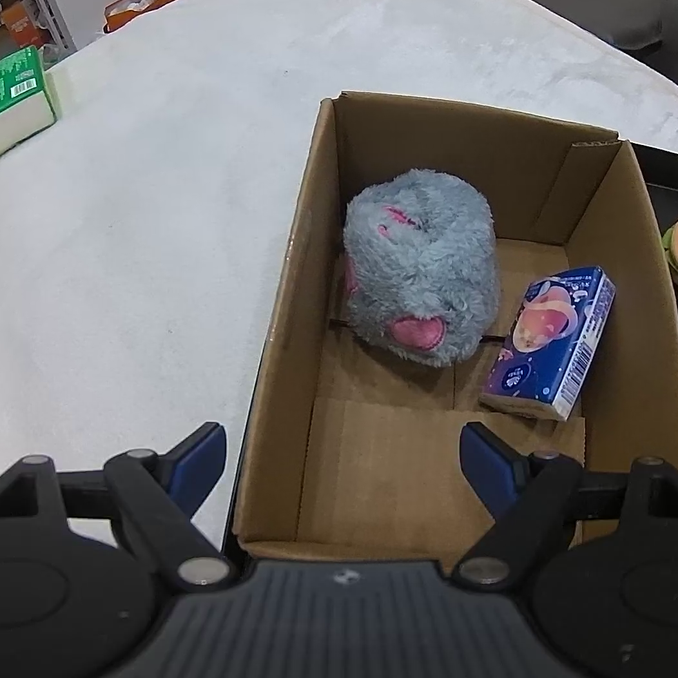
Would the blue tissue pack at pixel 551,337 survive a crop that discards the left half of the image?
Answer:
yes
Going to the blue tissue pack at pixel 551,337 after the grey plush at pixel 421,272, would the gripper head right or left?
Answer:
right
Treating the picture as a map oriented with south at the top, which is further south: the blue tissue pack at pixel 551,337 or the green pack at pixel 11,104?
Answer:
the green pack
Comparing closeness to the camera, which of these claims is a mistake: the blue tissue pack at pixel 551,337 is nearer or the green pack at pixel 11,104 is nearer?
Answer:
the green pack is nearer
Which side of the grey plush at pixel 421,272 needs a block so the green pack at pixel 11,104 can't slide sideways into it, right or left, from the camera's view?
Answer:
left
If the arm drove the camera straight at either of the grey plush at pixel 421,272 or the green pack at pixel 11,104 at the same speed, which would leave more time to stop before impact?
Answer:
the green pack
